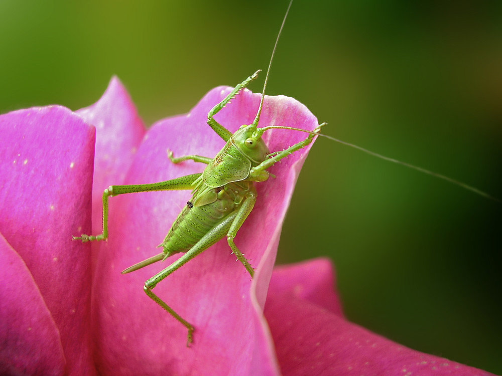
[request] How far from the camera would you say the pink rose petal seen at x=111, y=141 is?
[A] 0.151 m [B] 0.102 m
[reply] B
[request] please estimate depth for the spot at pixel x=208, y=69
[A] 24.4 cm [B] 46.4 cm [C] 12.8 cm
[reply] C
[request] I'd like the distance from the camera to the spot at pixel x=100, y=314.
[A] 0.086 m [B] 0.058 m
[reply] A
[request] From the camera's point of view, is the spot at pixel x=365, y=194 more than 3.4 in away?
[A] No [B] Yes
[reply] B
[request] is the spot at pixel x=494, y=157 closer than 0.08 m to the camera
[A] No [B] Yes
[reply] A
